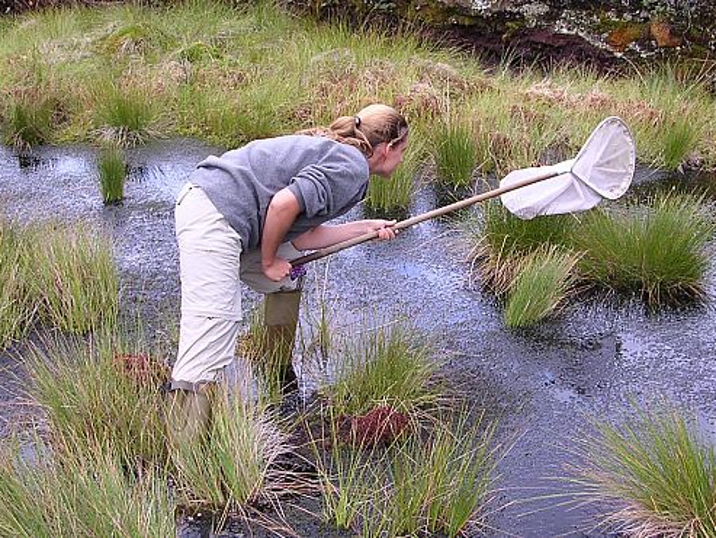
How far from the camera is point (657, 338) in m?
5.55

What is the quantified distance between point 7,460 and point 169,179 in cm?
529

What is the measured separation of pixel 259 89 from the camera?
10197 mm

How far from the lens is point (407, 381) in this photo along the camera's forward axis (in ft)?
15.4

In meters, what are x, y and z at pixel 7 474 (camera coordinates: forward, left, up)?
(3.47, 1.17, -0.69)

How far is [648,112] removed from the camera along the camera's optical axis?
9184mm

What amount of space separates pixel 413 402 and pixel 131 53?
8.62 metres

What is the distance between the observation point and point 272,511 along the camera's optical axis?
3941mm

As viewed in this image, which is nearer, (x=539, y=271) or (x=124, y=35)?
(x=539, y=271)

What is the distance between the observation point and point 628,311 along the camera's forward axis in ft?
19.4

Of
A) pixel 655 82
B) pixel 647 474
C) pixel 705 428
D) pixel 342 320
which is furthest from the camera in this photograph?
pixel 655 82

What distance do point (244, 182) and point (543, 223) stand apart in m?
2.80

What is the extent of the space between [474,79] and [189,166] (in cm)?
327

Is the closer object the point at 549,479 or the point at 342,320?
the point at 549,479

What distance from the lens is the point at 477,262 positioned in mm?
6515

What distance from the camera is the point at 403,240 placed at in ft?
23.5

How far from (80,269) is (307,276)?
52.5 inches

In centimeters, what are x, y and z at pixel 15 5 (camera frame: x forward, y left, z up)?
(1654, 545, 420)

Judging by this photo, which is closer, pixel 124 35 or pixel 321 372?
pixel 321 372

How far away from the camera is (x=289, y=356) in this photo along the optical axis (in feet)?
16.6

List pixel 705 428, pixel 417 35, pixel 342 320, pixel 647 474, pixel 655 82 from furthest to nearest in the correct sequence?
pixel 417 35 → pixel 655 82 → pixel 342 320 → pixel 705 428 → pixel 647 474

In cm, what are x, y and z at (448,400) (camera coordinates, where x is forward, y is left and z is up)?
(476, -42, -61)

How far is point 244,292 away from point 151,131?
4.35m
